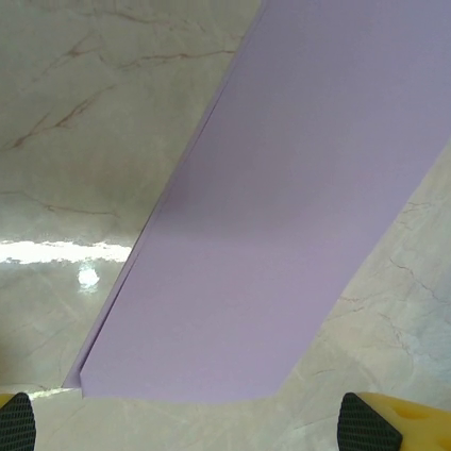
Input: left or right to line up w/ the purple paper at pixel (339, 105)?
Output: right
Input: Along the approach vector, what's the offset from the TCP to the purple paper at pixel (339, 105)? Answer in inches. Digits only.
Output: 2.1
